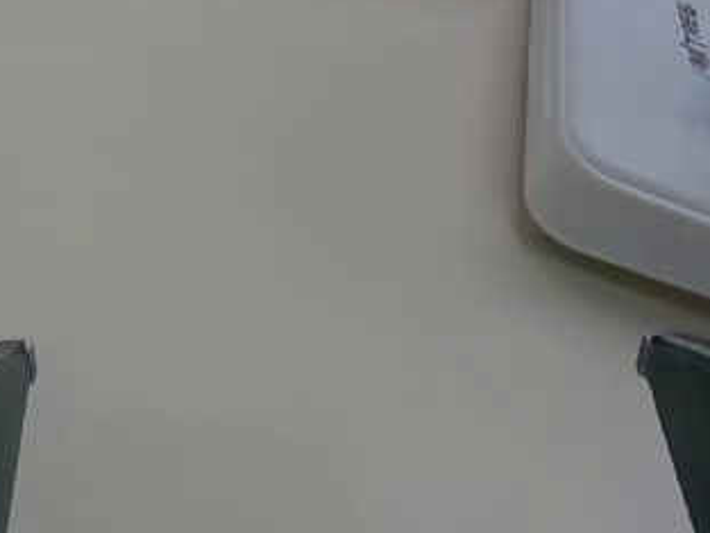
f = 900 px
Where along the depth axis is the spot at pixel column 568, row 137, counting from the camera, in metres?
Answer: Approximately 0.231 m
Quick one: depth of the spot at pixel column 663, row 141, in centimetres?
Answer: Approximately 24.4 cm
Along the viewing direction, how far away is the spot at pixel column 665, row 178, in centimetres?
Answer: Approximately 23.3 cm
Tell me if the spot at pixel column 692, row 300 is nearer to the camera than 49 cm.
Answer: Yes
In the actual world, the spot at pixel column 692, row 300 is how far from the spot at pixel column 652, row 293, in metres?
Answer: Approximately 0.013 m
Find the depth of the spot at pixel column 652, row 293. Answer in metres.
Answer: Approximately 0.243 m
